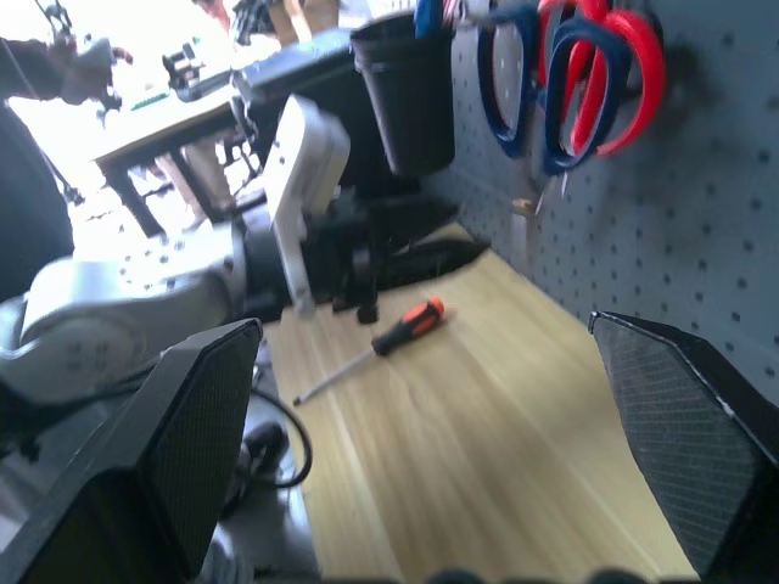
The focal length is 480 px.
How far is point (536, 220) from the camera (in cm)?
43.5
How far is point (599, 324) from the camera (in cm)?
10.6
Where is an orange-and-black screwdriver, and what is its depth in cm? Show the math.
Position in the image: (420, 319)
Edges: (294, 404), (443, 305)
Size in the image = √((443 − 294)² + (404 − 305)²) = 179 px
True size ≈ 17.8 cm
Depth = focal length × true size ÷ size in the image = 480 × 17.8 ÷ 179 = 47.7 cm
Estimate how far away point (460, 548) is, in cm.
31.5
